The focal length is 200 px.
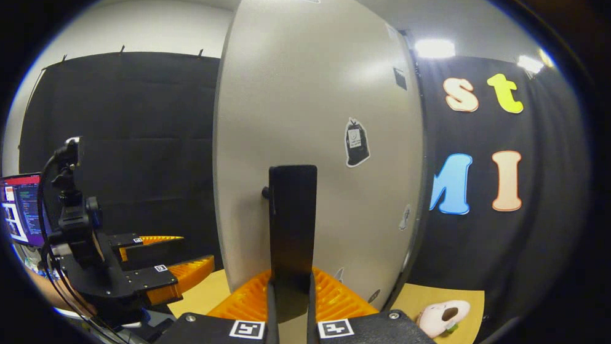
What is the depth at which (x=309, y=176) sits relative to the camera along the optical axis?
10.7 centimetres

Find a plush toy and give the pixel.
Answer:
(440, 316)

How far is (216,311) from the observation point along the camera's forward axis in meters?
0.07

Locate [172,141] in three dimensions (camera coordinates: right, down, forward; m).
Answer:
(-0.449, -0.125, 0.556)

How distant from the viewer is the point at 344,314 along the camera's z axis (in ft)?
0.23

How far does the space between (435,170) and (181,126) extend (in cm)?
104.8

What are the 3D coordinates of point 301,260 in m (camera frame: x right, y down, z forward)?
(-0.002, 0.061, 0.110)

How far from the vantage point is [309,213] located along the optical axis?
10.8 cm

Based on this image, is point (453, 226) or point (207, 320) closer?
point (207, 320)

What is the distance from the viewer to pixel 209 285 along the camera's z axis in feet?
1.89

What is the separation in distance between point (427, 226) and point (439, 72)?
2.996ft

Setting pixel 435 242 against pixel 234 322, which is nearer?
pixel 234 322

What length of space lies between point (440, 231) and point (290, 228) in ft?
2.92

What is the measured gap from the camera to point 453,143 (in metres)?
0.72

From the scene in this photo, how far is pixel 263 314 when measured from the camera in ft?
0.23

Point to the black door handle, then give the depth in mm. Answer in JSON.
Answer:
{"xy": [292, 231], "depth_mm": 106}

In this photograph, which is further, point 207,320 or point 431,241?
point 431,241

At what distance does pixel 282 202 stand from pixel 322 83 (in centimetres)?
11.1

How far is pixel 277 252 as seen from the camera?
10.4cm
